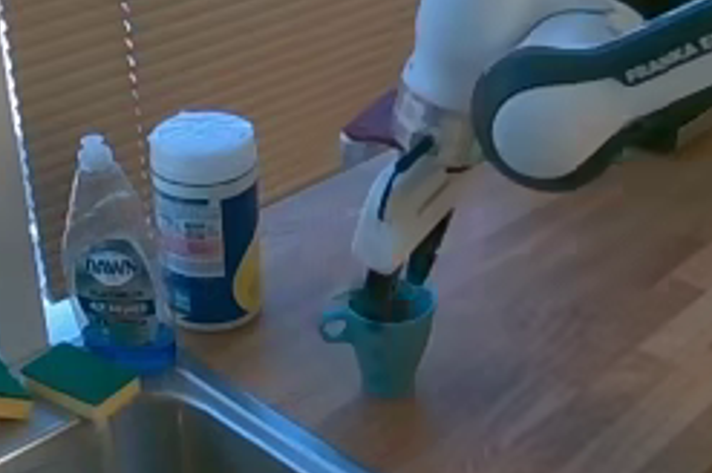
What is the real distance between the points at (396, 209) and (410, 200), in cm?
1.3
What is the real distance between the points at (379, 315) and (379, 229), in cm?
13.0
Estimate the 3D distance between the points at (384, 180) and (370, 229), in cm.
4.0
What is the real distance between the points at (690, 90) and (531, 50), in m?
0.104
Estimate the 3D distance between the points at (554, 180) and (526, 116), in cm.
4.9
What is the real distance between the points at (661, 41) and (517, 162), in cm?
11.9
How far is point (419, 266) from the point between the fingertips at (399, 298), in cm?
4.1
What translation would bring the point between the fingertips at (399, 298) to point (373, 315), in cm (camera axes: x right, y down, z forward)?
-2.6, 1.3, -4.1
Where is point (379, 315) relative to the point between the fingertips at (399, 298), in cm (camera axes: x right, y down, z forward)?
-2.1, 1.3, -4.5
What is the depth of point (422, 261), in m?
1.049
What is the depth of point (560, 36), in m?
0.771
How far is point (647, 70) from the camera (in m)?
0.709
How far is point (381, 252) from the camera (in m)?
0.886
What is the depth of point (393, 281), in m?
0.949
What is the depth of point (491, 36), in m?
0.825
